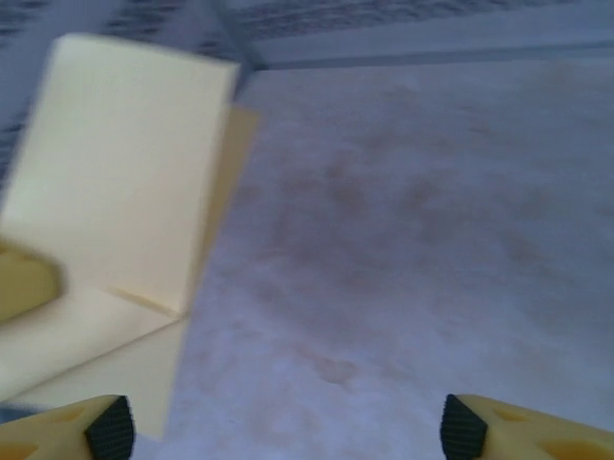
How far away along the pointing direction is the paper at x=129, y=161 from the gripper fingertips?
4.4 in
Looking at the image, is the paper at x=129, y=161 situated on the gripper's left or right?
left
